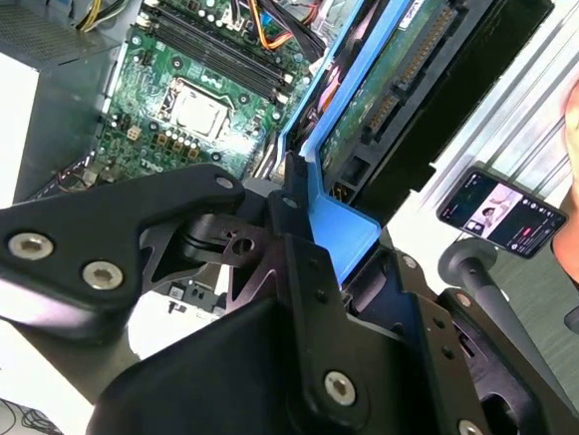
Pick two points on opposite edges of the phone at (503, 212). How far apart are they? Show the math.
Real span ≈ 7.8 cm
Edge pixels: (489, 241), (516, 188)
Apparent span = √((516 - 489)² + (241 - 188)²) = 59 px
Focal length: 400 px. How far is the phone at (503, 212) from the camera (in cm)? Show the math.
Distance = focal length × real span / apparent span = 400 × 7.8 / 59 = 52.9 cm
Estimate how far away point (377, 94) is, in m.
0.122
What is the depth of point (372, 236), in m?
0.130
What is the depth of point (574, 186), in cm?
48.7
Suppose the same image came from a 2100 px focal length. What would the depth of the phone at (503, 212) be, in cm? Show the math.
Distance = focal length × real span / apparent span = 2100 × 7.8 / 59 = 277.6 cm
